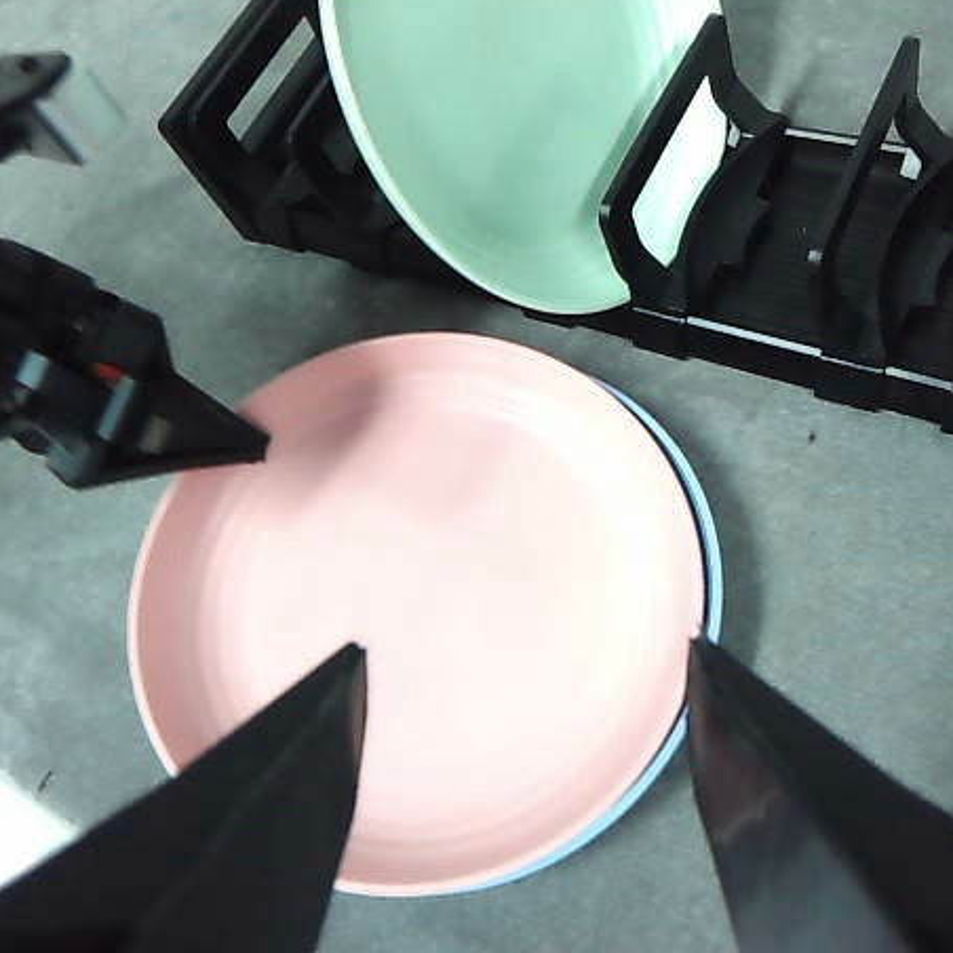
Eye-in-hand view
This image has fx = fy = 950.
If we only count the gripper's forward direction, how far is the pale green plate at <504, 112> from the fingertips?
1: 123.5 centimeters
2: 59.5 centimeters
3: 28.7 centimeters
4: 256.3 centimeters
3
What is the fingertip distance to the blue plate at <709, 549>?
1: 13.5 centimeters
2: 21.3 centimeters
2
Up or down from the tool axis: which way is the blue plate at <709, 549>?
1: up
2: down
2
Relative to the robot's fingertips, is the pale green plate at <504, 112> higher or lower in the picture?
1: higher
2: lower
1
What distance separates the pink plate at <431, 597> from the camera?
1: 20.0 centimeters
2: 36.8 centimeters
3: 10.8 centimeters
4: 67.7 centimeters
2
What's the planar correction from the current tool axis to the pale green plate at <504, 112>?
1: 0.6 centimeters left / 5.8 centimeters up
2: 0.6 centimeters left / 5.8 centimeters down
1
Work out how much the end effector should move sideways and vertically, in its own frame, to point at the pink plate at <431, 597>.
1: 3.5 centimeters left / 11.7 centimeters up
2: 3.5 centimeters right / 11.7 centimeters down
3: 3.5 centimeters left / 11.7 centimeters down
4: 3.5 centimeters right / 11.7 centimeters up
3
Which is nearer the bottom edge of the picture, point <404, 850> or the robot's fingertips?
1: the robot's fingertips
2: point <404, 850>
2
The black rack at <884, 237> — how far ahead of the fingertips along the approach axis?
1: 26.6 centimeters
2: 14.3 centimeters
1
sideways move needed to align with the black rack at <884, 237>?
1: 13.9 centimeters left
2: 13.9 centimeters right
2
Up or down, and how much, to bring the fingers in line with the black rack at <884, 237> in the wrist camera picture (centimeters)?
1.4 centimeters up
